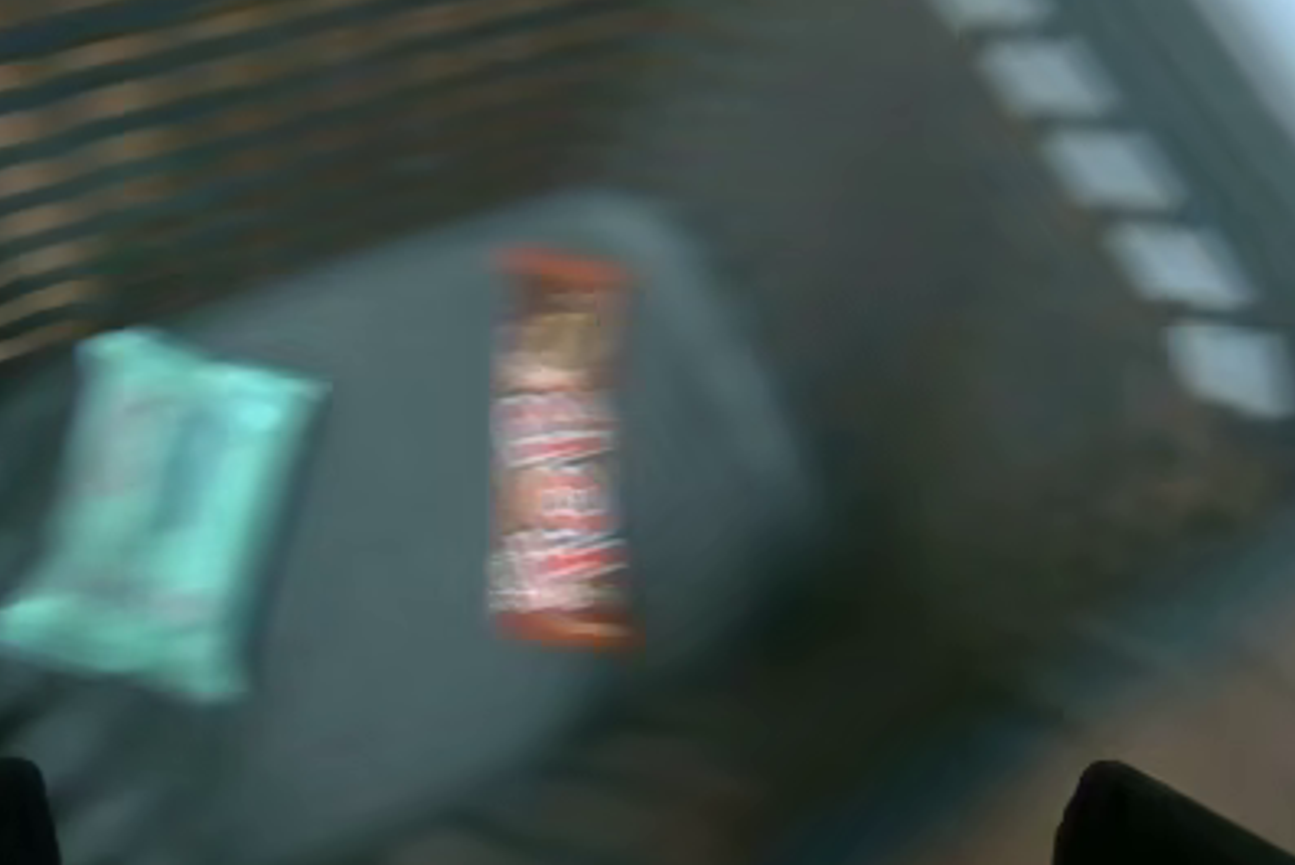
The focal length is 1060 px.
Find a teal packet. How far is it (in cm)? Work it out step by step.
Location: (132, 605)
Opposite edges: (105, 674), (191, 350)
Apparent size = √((191 - 105)² + (674 - 350)²) = 335 px
Physical size ≈ 13.1 cm
Distance = focal length · physical size / apparent size = 1060 · 13.1 / 335 = 41.5 cm
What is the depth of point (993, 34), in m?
0.309
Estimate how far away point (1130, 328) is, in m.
0.309
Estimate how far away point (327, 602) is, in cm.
42.3
